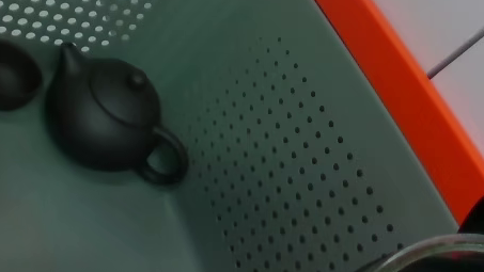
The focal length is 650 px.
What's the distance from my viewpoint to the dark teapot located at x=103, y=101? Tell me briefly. Somewhere near 40.8 cm.
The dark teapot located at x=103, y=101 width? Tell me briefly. Approximately 9.2 cm.
